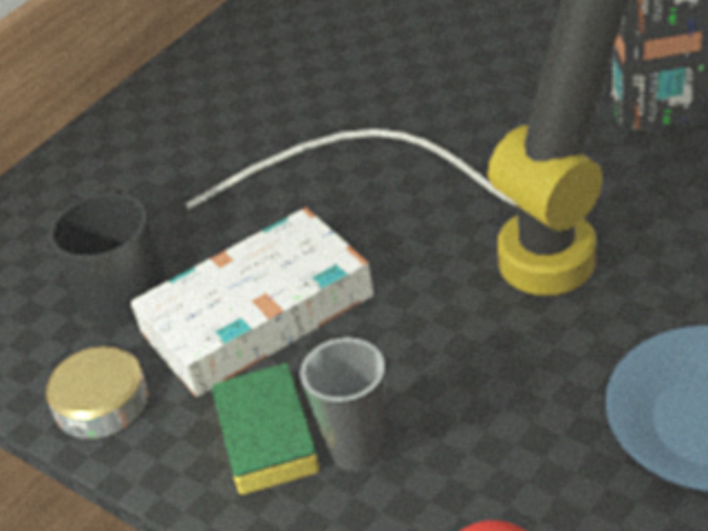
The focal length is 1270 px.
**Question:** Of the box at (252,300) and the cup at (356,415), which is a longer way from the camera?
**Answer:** the box

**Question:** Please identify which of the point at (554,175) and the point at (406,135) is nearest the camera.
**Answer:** the point at (554,175)

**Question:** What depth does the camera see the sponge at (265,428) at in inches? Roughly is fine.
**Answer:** 42 inches

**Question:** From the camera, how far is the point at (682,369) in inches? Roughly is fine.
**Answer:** 43 inches

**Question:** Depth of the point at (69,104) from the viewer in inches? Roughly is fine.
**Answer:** 58 inches

